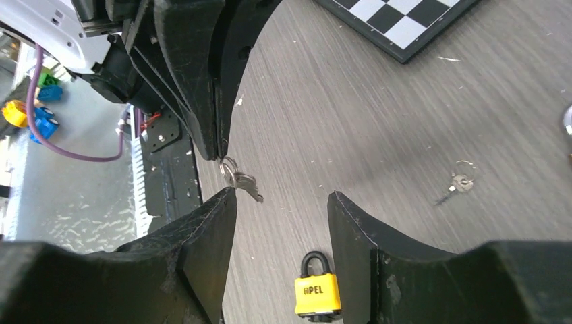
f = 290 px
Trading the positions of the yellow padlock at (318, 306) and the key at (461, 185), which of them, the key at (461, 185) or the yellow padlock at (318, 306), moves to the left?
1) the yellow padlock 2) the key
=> 2
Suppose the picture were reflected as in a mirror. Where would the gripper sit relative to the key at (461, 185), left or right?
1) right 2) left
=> 1
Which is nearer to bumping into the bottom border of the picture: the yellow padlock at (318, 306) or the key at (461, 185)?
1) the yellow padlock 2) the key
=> 1
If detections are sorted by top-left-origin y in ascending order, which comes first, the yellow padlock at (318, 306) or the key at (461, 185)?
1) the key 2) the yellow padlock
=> 1
